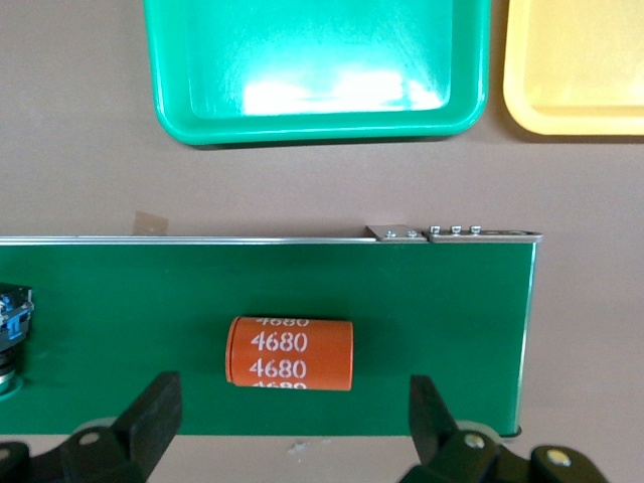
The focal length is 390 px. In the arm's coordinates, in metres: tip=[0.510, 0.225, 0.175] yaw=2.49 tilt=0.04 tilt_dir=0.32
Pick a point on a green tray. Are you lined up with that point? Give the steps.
Green tray: at (252, 40)
Where the gripper would land: (311, 304)
Error right in the picture ~ -0.048 m
Error up in the picture ~ 0.198 m
Picture right, in the arm's axes = (cos(yaw), sin(yaw)) = (cos(2.49), sin(2.49)) = (-0.795, 0.606)
Picture up, in the arm's axes = (-sin(yaw), cos(yaw)) = (-0.606, -0.795)
Move = error right * picture right + error up * picture up = -0.048 * (-0.795, 0.606) + 0.198 * (-0.606, -0.795) = (-0.082, -0.186) m
Goal = tip + move = (0.510, 0.225) + (-0.082, -0.186) = (0.428, 0.039) m
Distance to move = sqrt((-0.082)**2 + (-0.186)**2) = 0.203 m
Lined up (within 0.02 m)? 0.203 >= 0.02, so no
